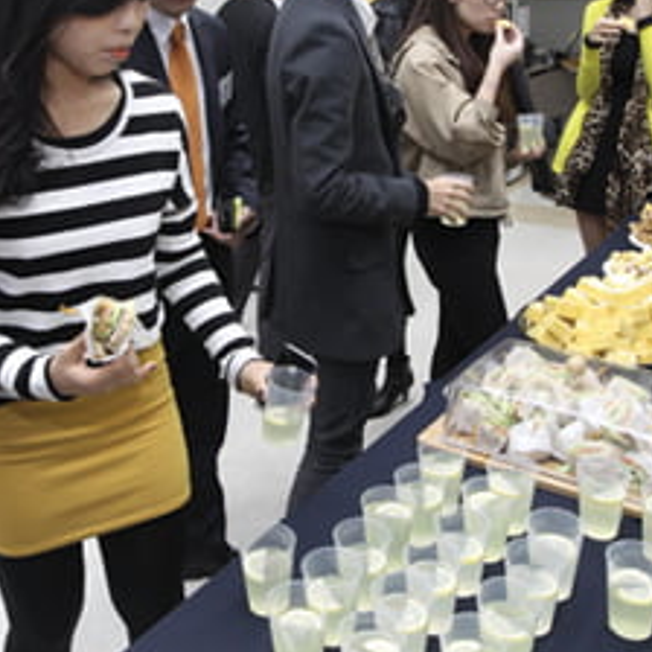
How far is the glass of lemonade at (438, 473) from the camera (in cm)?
126.1
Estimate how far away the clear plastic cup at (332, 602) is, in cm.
104.3
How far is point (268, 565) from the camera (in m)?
1.077
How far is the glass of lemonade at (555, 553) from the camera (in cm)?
111.5
